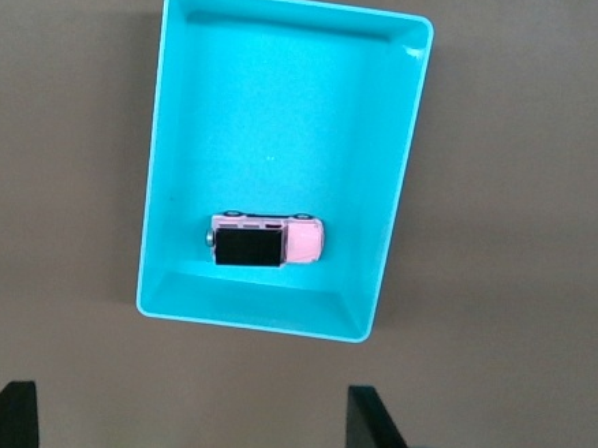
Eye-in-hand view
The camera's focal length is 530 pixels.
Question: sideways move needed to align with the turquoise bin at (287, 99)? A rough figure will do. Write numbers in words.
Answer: three inches to the right

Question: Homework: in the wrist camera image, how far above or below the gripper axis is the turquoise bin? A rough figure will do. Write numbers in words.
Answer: five inches up

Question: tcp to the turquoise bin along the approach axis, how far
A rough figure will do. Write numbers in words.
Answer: sixteen inches

